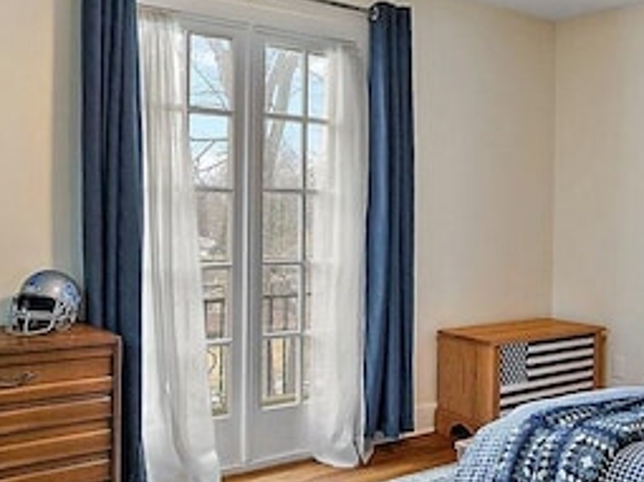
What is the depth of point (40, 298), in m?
3.04
